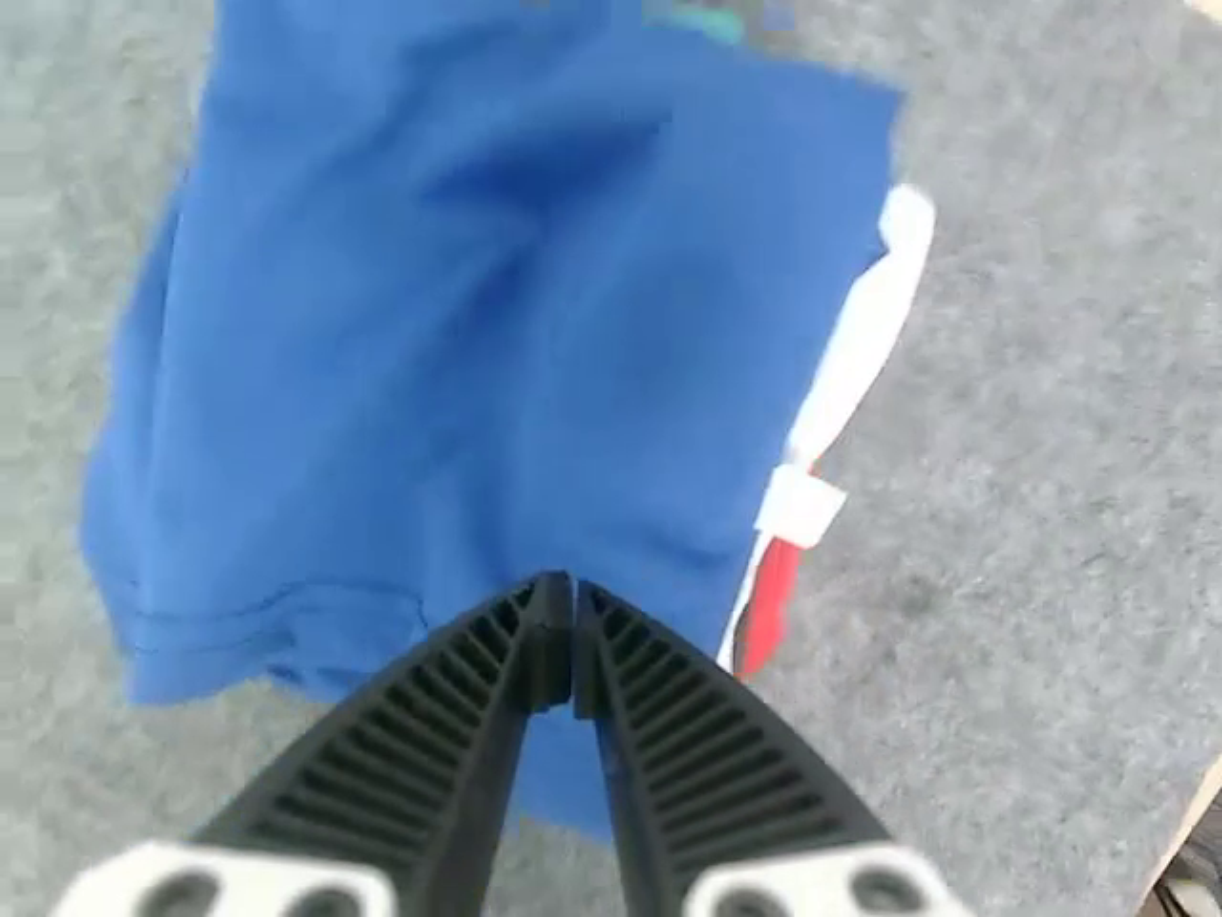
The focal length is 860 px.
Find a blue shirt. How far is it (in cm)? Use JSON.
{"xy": [497, 325], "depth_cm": 19.0}
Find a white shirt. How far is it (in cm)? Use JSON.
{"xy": [867, 325], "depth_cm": 18.4}
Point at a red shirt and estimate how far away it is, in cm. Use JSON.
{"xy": [762, 602], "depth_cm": 21.9}
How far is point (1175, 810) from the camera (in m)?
0.25
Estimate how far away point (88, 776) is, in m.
0.26
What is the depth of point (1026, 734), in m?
0.25
